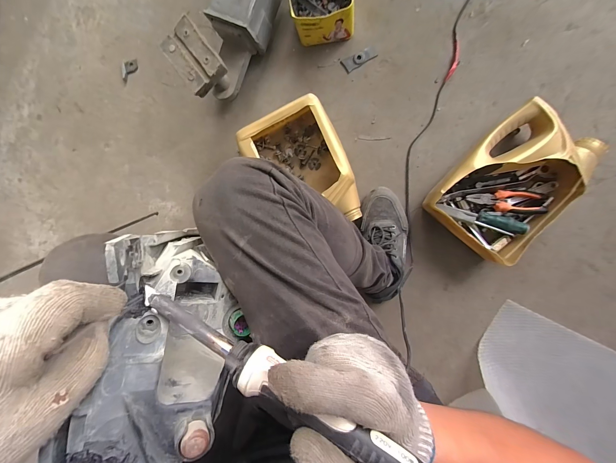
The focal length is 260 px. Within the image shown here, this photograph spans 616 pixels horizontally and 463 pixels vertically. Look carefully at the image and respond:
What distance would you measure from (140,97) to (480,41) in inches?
33.59

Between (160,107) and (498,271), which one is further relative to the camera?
(160,107)

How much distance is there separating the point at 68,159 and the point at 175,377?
0.92 meters

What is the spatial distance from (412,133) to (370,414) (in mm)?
618

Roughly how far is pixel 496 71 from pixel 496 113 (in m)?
0.09

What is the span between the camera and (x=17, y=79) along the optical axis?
78.6cm

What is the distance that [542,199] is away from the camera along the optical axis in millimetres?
569

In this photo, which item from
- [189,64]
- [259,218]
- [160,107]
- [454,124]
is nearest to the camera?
[259,218]

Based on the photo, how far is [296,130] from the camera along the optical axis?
2.143 feet

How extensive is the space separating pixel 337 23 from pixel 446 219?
481 millimetres

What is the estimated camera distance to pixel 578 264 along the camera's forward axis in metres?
0.61

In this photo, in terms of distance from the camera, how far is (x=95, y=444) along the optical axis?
147 millimetres

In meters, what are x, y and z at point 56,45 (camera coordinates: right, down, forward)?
(-0.725, -0.536, 0.762)

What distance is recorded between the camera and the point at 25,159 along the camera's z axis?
82.1cm

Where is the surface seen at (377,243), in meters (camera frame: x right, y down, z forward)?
(0.151, 0.027, 0.568)

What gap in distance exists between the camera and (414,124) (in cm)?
61.8

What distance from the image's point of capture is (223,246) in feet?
0.88

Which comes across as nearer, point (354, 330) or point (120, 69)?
point (354, 330)

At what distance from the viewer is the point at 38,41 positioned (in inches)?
30.19

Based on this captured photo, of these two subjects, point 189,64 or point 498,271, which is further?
point 498,271

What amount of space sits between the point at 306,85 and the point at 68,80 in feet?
2.33

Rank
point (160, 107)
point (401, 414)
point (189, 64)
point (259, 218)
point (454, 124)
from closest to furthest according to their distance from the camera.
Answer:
point (401, 414) < point (259, 218) < point (189, 64) < point (454, 124) < point (160, 107)

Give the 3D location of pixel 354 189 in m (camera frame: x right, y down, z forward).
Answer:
(0.102, -0.093, 0.586)
